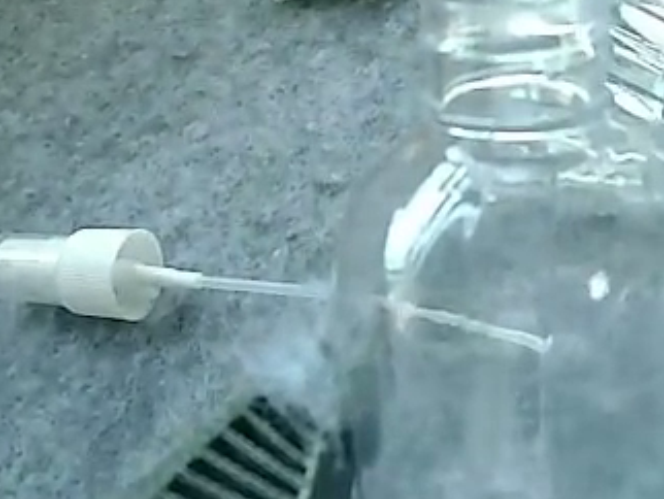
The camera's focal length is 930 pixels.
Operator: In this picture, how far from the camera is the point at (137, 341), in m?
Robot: 0.245 m.
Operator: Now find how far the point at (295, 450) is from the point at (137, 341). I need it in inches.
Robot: 5.7 in.
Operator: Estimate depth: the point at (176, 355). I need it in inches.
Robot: 9.4 in.
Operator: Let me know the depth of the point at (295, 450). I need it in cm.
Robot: 10.7 cm.
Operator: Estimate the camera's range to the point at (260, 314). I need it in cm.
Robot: 23.8 cm.
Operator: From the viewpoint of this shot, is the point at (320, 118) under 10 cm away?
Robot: No.
